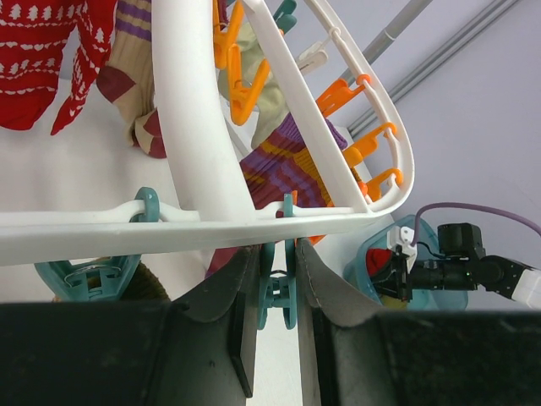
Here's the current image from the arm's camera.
(1) Work out whether pixel (x=198, y=172) or the teal clip near (x=276, y=296) is the more distant one.
Solution: The teal clip near (x=276, y=296).
(2) distance camera pixel (x=191, y=66)
Measure in cm. No need to be exact.
Solution: About 12 centimeters.
(3) Estimate the camera's range to pixel (x=370, y=308). Measure in cm. No need to be exact.
Solution: About 8 centimeters.
(4) farther from camera: pixel (x=279, y=388) than pixel (x=178, y=154)? Write 1 for yes and 0 for no.
Solution: 1
(5) Say the depth of pixel (x=144, y=156). Measure in cm. No need to be exact.
Solution: About 55 centimeters.
(6) Please tell me the depth of pixel (x=374, y=53) as seen from the camera. Measure in cm. No need to be exact.
Solution: About 53 centimeters.
(7) Length of the straight line joining pixel (x=374, y=53) and the teal clip near (x=276, y=296)? Measure in cm. No need to be exact.
Solution: About 51 centimeters.
(8) How far is pixel (x=370, y=308) from pixel (x=198, y=172)? Measure in cm. No need to be exact.
Solution: About 7 centimeters.
